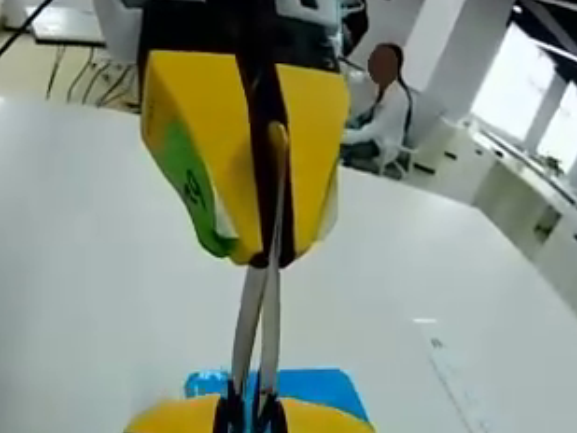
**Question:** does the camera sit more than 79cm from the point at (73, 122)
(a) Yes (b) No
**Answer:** b

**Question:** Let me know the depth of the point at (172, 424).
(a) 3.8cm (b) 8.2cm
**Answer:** b

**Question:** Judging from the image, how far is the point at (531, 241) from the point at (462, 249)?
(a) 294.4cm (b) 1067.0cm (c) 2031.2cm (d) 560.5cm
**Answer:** a

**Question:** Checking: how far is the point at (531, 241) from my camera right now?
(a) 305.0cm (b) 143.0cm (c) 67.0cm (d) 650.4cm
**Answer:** a

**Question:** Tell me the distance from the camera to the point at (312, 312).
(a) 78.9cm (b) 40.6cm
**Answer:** b

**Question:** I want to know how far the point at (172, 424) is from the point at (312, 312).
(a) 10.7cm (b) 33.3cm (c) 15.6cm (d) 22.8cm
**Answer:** b

